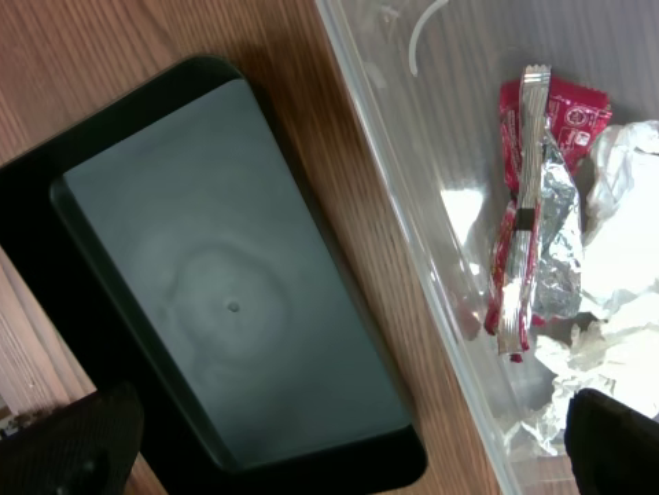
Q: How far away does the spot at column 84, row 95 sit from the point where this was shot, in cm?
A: Approx. 28.0 centimeters.
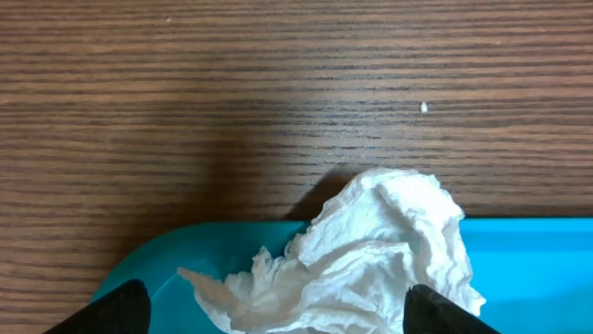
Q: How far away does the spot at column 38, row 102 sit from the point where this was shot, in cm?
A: Approx. 12.8 centimeters.
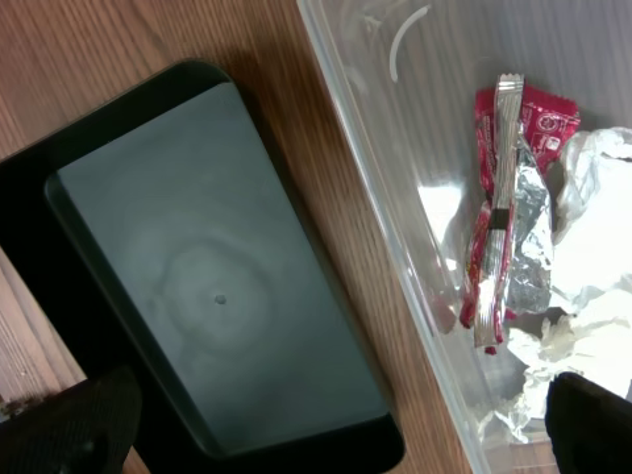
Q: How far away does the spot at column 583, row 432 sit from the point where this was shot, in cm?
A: Approx. 7.8 centimeters.
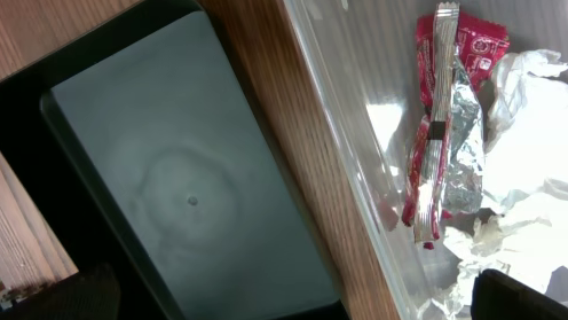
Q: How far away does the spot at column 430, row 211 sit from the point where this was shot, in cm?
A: Approx. 19.8 centimeters.
